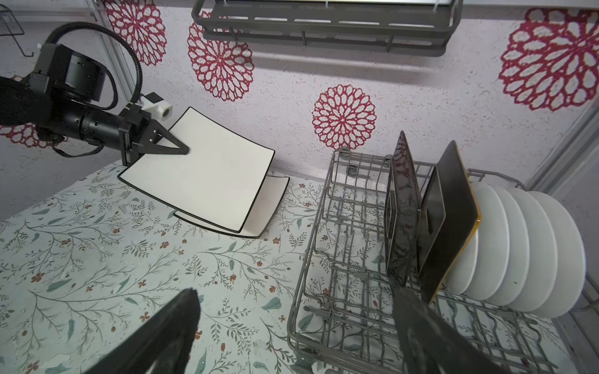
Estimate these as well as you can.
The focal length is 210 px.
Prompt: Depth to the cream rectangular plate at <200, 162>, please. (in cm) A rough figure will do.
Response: From where the picture was taken, the cream rectangular plate at <200, 162> is about 44 cm away.

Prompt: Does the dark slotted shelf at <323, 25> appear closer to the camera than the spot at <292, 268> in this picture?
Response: Yes.

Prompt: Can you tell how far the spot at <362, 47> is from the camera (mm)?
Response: The camera is separated from the spot at <362, 47> by 376 mm.

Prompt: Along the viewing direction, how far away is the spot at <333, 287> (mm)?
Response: Measured from the camera, the spot at <333, 287> is 379 mm away.

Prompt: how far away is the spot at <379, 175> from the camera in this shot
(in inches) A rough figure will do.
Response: The distance between the lens and the spot at <379, 175> is 23 in.

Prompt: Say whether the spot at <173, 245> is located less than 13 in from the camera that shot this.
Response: No.

